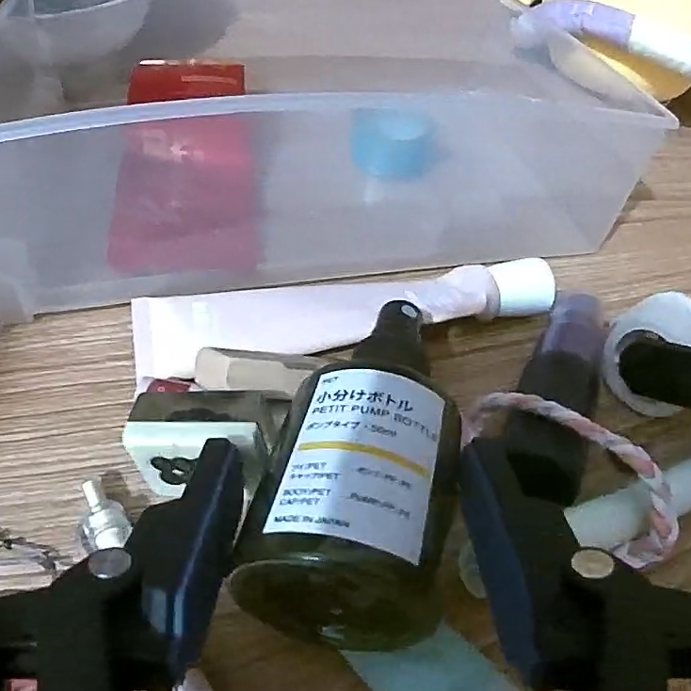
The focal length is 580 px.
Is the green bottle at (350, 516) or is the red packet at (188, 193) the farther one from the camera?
The red packet.
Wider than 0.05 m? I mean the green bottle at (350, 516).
No.
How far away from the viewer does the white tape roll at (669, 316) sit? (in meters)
0.169 m.
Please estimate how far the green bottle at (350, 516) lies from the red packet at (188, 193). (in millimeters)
106 mm.
